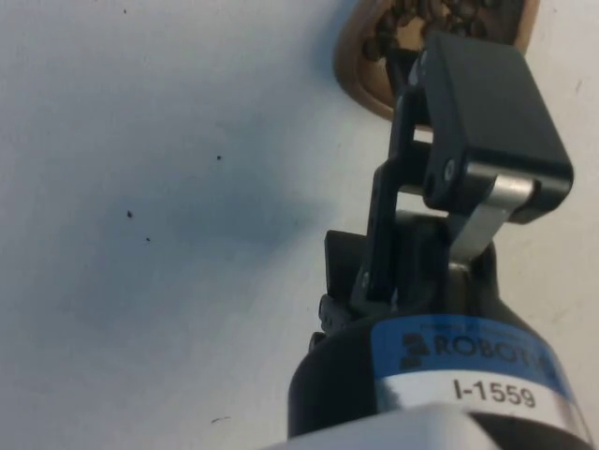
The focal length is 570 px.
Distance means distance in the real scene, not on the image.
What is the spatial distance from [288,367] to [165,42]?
225mm

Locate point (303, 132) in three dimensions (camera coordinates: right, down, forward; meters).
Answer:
(0.001, -0.050, 0.276)

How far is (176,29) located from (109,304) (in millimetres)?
176

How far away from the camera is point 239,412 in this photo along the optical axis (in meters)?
0.41

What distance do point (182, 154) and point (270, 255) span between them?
0.08 m

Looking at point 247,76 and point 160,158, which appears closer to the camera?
point 247,76

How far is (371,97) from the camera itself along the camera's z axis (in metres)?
0.24

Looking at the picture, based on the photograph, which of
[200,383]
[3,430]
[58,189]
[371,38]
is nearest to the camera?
[371,38]

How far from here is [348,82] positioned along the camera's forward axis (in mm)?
239

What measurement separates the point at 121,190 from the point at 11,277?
96 mm

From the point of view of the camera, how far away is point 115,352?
1.229 ft

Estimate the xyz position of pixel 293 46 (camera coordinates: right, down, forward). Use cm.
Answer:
(-0.3, -8.2, 25.0)

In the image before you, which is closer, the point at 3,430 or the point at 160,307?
the point at 160,307

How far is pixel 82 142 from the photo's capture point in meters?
0.28

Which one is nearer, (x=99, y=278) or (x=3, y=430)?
(x=99, y=278)

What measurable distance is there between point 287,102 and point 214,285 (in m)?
0.12

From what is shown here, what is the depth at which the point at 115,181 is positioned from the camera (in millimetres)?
293

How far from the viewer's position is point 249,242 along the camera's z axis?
1.043 ft

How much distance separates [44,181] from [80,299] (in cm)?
8.4

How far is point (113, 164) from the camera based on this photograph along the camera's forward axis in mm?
287

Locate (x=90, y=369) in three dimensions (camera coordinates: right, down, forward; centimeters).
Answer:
(-14.2, 9.0, 38.5)

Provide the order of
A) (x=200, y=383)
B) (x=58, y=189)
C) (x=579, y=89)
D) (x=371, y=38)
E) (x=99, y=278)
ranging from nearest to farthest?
1. (x=371, y=38)
2. (x=579, y=89)
3. (x=58, y=189)
4. (x=99, y=278)
5. (x=200, y=383)

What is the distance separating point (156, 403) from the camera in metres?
0.41
